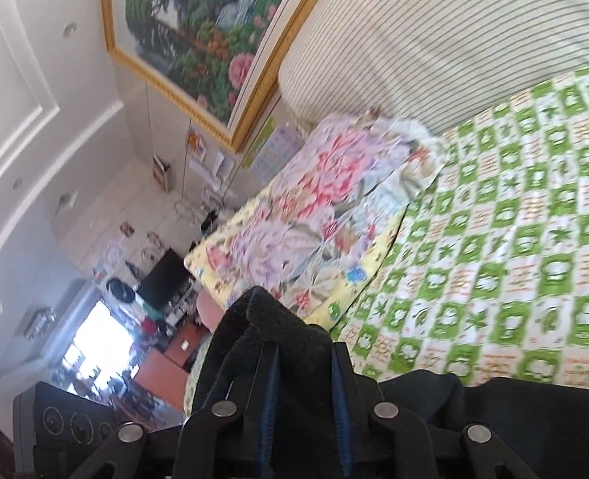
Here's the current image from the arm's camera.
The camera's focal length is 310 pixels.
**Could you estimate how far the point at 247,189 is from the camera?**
187.4 centimeters

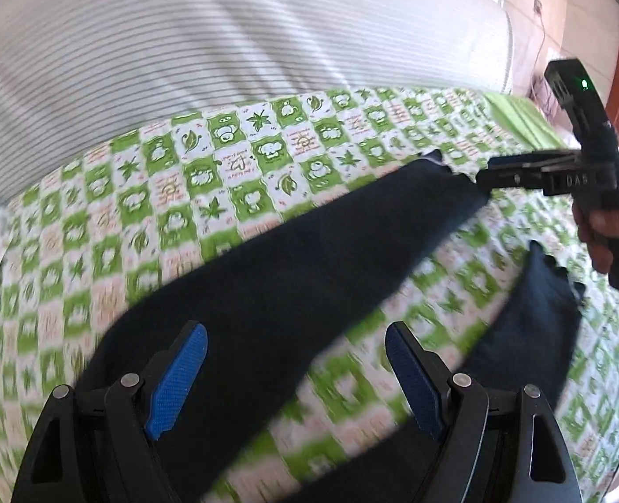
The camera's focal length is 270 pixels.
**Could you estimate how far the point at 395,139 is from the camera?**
33.7 centimeters

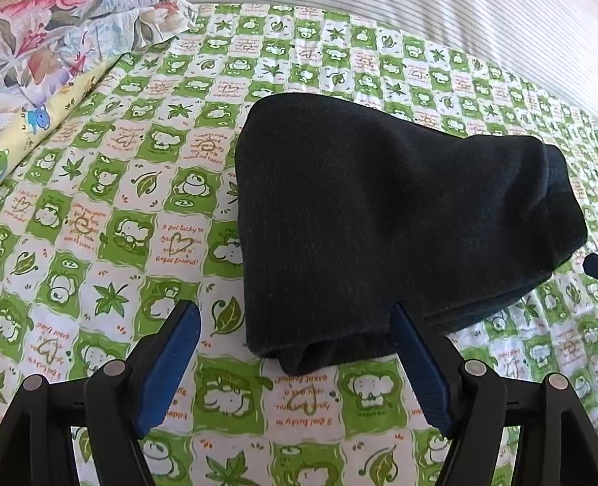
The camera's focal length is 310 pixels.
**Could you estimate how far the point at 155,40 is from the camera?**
31.3 centimeters

